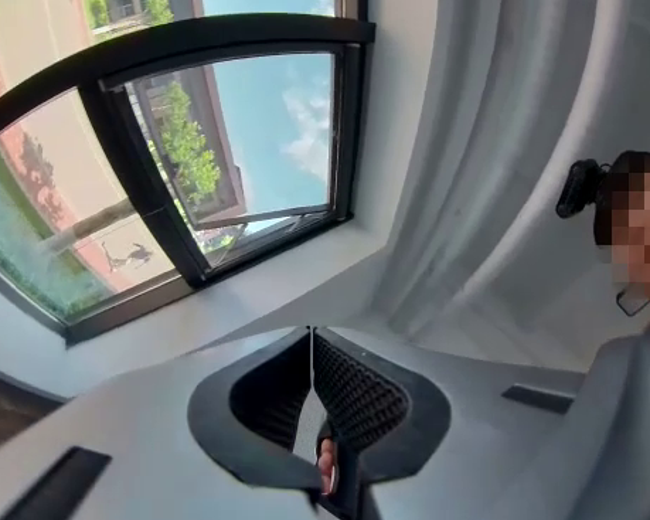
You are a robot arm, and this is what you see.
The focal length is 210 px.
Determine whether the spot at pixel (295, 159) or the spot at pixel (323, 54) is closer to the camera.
spot at pixel (323, 54)
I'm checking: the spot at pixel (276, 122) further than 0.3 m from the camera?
Yes
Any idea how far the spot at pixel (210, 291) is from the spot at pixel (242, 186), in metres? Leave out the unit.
0.492
